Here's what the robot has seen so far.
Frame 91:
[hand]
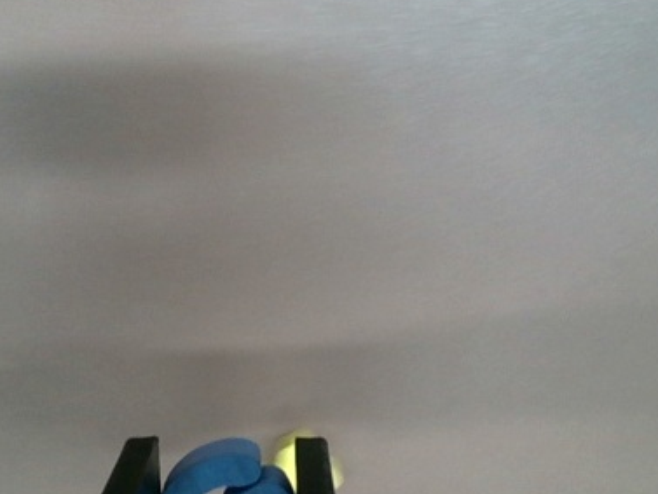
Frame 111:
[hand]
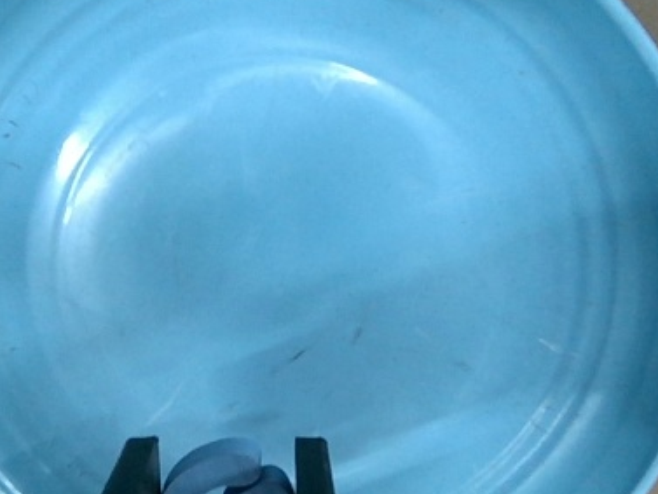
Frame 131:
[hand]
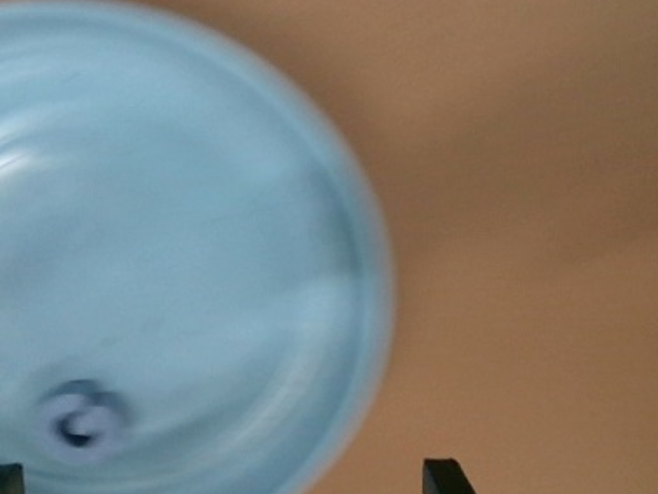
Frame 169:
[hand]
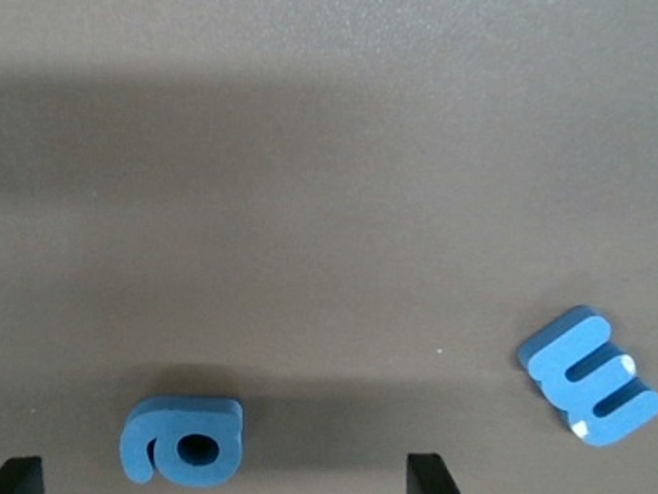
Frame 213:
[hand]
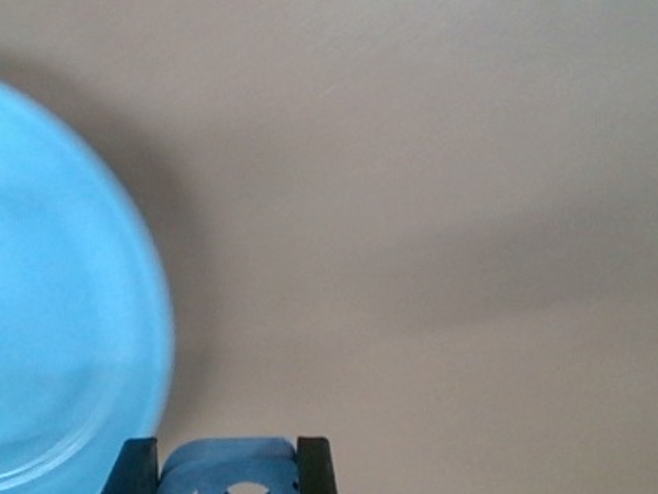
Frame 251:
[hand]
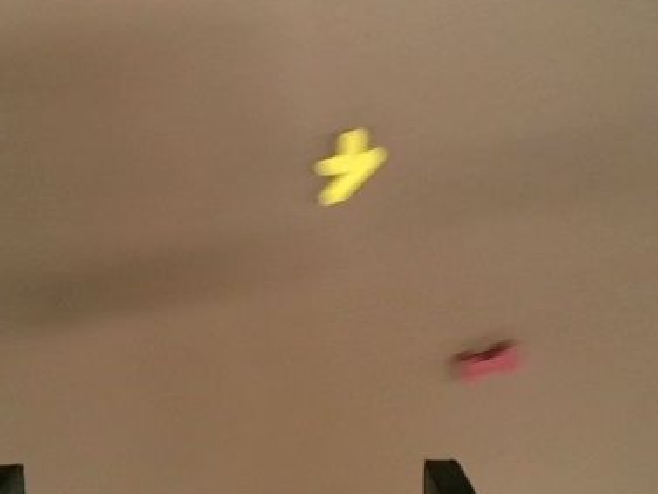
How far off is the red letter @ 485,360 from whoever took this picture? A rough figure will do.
About 0.39 m
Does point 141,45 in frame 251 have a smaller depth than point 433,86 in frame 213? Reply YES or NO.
NO
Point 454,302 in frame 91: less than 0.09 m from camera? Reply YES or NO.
NO
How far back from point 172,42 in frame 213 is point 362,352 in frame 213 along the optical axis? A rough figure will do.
About 0.04 m
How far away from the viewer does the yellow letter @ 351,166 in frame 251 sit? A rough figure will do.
About 0.33 m
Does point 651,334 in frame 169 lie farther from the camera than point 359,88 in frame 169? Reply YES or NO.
YES
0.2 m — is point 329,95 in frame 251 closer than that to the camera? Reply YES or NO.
NO
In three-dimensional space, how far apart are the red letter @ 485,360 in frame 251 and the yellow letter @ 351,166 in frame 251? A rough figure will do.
About 0.14 m
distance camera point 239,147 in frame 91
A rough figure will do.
About 0.20 m
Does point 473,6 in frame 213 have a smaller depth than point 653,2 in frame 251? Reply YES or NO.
YES
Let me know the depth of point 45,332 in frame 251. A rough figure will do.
About 0.34 m
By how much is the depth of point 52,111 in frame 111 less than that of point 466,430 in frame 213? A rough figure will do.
0.13 m
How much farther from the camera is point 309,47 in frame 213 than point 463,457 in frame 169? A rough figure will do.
0.05 m
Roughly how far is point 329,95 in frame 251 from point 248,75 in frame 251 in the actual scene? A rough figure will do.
About 0.04 m
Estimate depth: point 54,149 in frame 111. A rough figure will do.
About 0.16 m
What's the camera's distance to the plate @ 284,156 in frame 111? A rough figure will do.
About 0.17 m
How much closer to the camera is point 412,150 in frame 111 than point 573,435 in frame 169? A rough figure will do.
0.03 m
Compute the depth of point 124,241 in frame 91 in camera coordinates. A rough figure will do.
About 0.20 m
